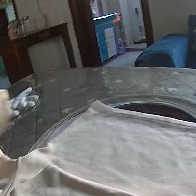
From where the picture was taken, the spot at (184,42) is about 160.7 centimetres away.
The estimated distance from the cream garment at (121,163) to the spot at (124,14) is 433.4 centimetres.
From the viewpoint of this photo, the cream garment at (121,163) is 30.0 centimetres away.
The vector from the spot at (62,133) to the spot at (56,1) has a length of 239.6 centimetres.
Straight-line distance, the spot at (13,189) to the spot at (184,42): 161.7 centimetres.
